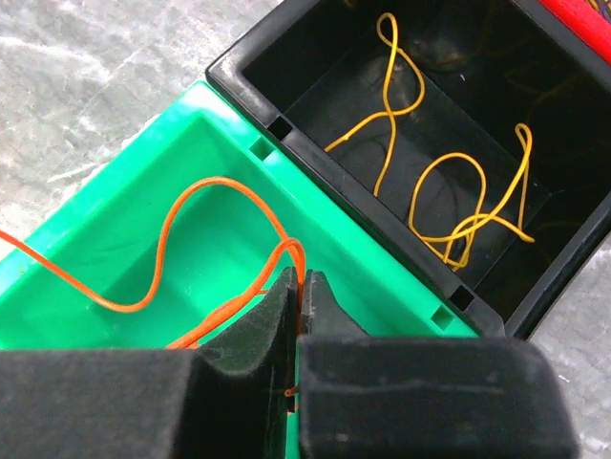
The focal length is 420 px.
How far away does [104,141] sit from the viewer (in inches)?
8.91

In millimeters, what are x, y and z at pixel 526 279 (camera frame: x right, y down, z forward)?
(105, 24, 193)

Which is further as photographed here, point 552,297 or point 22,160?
point 22,160

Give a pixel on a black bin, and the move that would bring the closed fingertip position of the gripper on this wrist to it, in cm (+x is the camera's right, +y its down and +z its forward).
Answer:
[291,86], offset (-0.7, -8.9, 5.7)

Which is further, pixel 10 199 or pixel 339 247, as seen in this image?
pixel 10 199

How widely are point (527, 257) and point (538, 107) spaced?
0.07m

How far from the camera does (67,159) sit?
224 mm

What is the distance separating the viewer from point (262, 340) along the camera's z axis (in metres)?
0.08

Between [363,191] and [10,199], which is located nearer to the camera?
[363,191]

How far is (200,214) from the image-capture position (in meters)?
0.22

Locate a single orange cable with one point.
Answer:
(166,225)

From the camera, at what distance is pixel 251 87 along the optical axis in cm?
15.0

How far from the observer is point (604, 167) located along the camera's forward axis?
0.627 feet

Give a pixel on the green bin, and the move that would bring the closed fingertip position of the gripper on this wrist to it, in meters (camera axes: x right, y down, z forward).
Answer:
(73, 215), offset (-0.079, -0.023, -0.007)

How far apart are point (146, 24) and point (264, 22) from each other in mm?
117

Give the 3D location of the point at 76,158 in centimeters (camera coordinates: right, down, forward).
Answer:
(-12.2, -3.8, 22.4)

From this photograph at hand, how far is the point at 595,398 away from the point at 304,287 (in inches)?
8.15

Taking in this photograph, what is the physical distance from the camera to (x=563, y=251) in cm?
18.7

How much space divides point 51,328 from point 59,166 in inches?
3.76

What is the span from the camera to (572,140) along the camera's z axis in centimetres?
19.3
